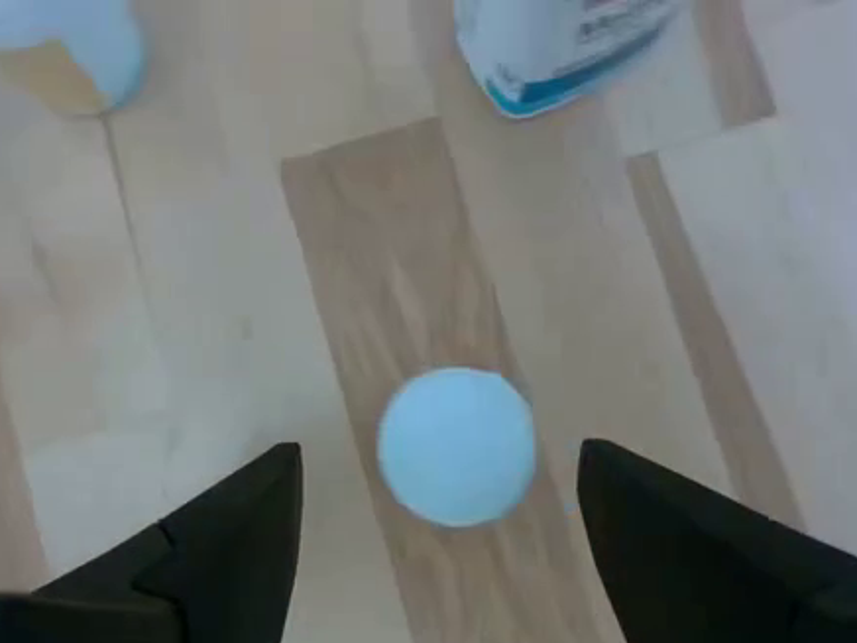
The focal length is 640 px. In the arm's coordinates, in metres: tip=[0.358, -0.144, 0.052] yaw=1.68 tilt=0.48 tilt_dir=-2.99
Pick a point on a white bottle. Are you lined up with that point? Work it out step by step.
White bottle: at (63, 46)
Spot straight below the gripper: (440, 471)
Error right in the picture ≈ -0.084 m
Error up in the picture ≈ 0.096 m
Picture right, in the arm's axes = (cos(yaw), sin(yaw)) = (cos(1.68), sin(1.68)) = (-0.109, 0.994)
Picture up, in the arm's axes = (-sin(yaw), cos(yaw)) = (-0.994, -0.109)
Move = error right * picture right + error up * picture up = -0.084 * (-0.109, 0.994) + 0.096 * (-0.994, -0.109) = (-0.086, -0.094) m
New position = tip + move = (0.358, -0.144) + (-0.086, -0.094) = (0.272, -0.238) m
Distance to move = sqrt((-0.086)^2 + (-0.094)^2) = 0.127 m
Lined up (within 0.02 m)? 0.127 >= 0.02, so no
